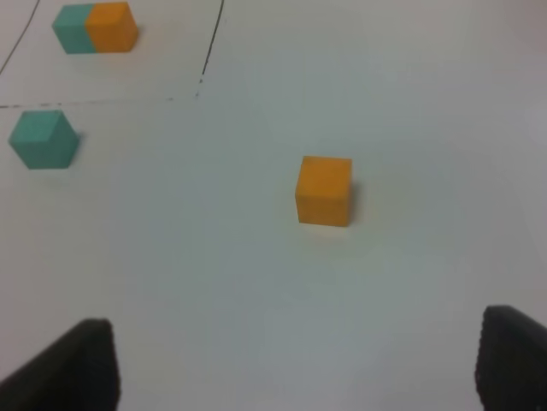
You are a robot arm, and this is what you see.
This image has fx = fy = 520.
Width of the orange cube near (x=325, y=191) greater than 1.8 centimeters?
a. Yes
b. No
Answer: a.
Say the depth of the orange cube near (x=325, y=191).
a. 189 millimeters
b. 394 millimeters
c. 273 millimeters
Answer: b.
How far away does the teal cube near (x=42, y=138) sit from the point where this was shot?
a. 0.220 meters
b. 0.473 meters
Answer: b.
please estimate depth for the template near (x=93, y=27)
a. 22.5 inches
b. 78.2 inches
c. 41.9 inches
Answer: a.
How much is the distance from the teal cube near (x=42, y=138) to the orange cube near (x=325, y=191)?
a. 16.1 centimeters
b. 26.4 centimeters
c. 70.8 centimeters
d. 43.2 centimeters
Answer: b.
